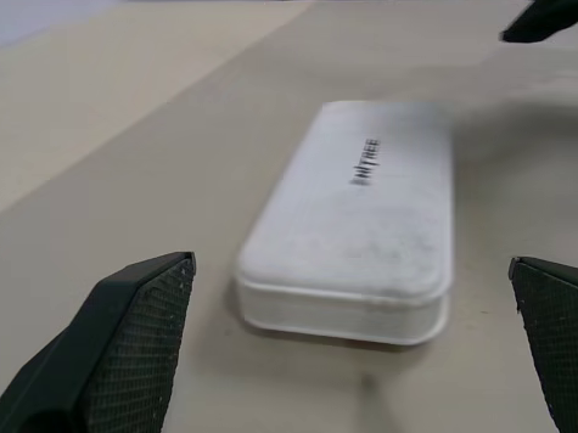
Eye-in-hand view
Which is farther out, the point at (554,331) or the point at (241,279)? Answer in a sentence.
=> Measured from the camera, the farther of the point at (554,331) and the point at (241,279) is the point at (241,279).
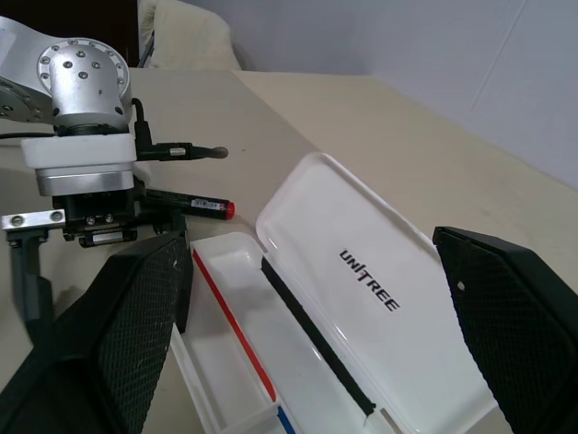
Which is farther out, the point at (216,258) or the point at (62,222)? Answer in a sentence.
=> Measured from the camera, the farther of the point at (216,258) and the point at (62,222) is the point at (216,258).
